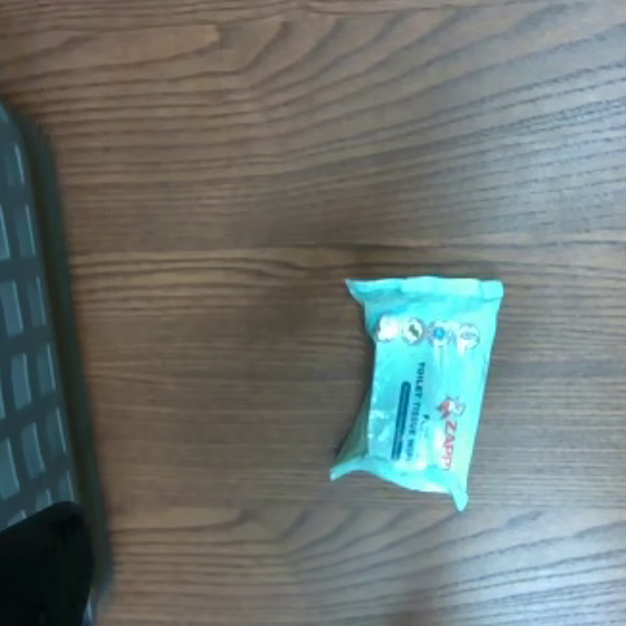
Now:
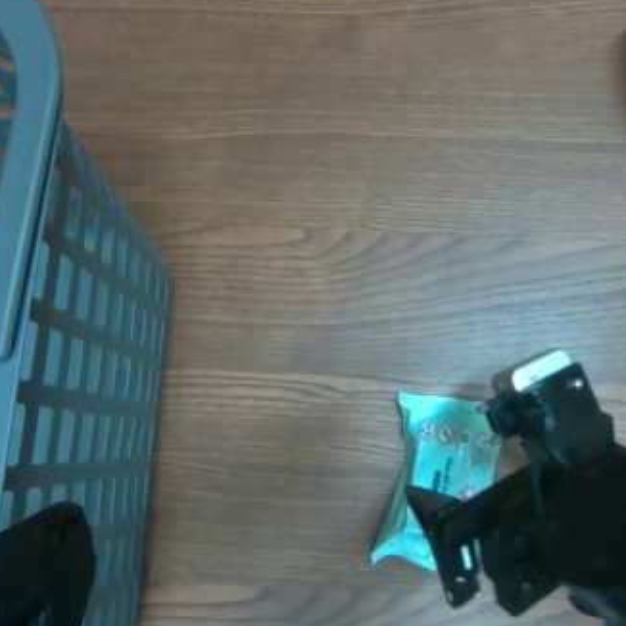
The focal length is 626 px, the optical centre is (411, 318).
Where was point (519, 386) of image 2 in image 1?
moved
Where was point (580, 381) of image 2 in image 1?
moved
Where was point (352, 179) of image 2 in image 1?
out of view
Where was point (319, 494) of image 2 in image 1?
[293, 402]
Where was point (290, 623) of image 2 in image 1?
[281, 545]
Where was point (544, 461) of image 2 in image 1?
moved
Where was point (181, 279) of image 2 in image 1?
[59, 125]
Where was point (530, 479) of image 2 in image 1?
moved
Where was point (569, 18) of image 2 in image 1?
out of view
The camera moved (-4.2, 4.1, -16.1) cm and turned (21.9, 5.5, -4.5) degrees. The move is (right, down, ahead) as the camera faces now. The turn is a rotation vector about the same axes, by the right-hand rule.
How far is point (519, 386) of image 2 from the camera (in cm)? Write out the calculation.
In image 1: it moved, so can't triangulate
Depth ≈ 33.5 cm
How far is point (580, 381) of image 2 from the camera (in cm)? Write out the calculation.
In image 1: it moved, so can't triangulate
Depth ≈ 33.3 cm
